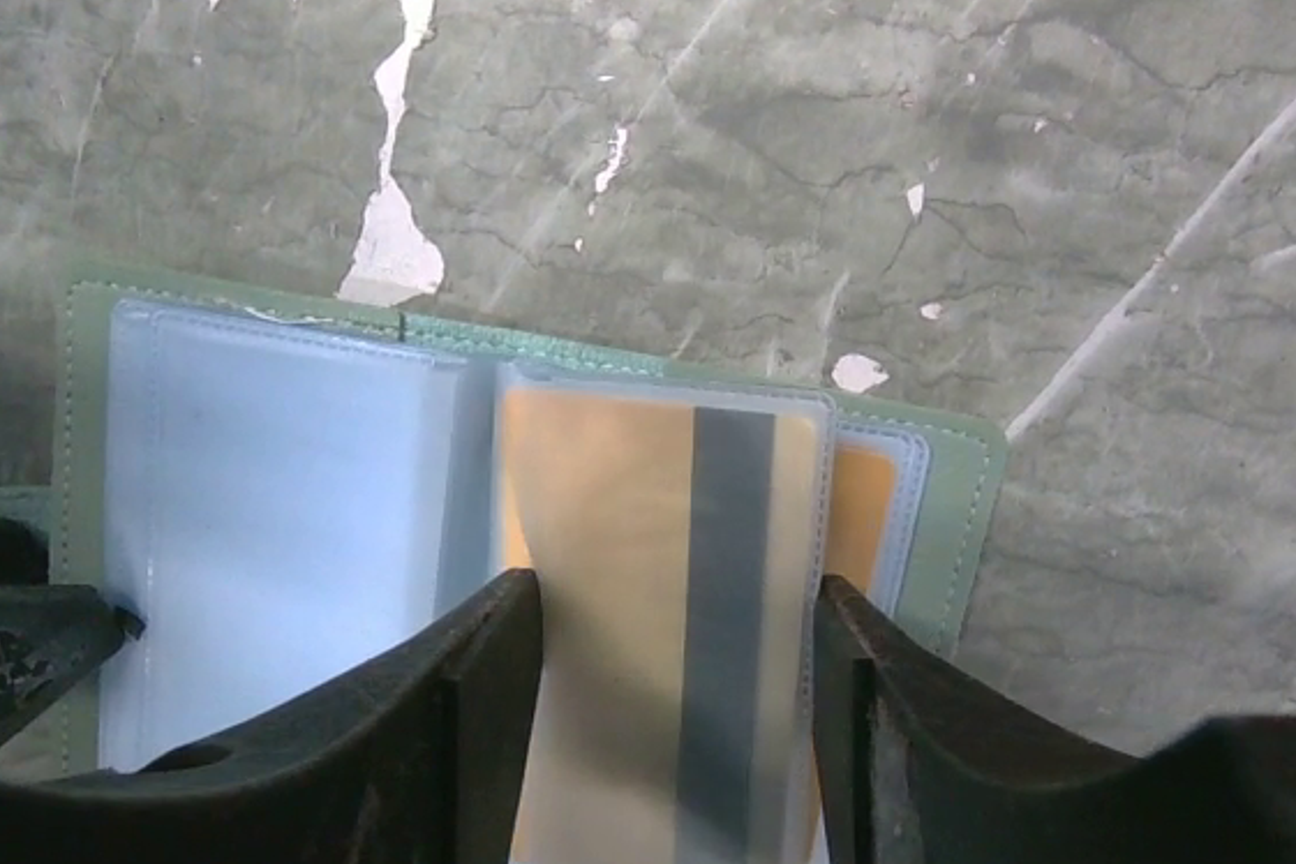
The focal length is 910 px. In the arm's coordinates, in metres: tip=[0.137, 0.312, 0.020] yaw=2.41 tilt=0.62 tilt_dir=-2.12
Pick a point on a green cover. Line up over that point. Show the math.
Green cover: pixel (56, 747)
Where the gripper would land: (689, 588)
Gap right in the picture ≈ -0.132 m
Gap up in the picture ≈ -0.046 m
Picture right, in the arm's axes = (cos(yaw), sin(yaw)) = (cos(2.41), sin(2.41)) = (-0.744, 0.668)
Picture up, in the arm's axes = (-sin(yaw), cos(yaw)) = (-0.668, -0.744)
Move = gap right * picture right + gap up * picture up = -0.132 * (-0.744, 0.668) + (-0.046) * (-0.668, -0.744) = (0.129, -0.054) m
Goal = tip + move = (0.137, 0.312) + (0.129, -0.054) = (0.266, 0.258) m
Length of the move = sqrt(0.129^2 + (-0.054)^2) = 0.140 m
Already lined up (within 0.02 m)? 0.140 >= 0.02, so no
